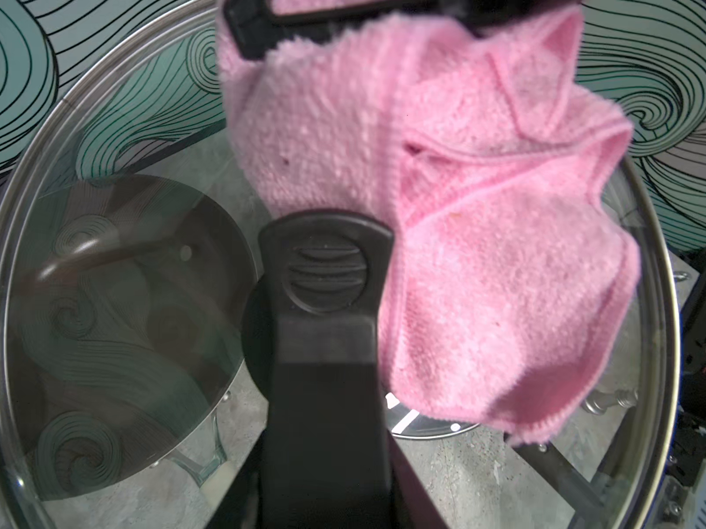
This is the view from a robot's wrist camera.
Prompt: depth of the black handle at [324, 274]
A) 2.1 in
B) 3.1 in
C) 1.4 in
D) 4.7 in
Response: B) 3.1 in

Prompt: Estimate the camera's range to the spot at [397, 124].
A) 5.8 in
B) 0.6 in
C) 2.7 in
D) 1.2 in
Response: C) 2.7 in

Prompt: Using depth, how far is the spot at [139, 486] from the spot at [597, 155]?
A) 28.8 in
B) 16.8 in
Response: B) 16.8 in

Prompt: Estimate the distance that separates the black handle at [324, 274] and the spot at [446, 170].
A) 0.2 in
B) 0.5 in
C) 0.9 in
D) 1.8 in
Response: D) 1.8 in

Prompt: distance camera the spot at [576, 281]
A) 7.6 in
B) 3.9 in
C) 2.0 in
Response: B) 3.9 in

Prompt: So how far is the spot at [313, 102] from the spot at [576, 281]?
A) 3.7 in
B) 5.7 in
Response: A) 3.7 in

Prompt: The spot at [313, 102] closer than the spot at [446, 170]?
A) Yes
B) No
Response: A) Yes

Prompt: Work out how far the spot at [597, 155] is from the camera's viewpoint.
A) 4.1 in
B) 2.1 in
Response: A) 4.1 in

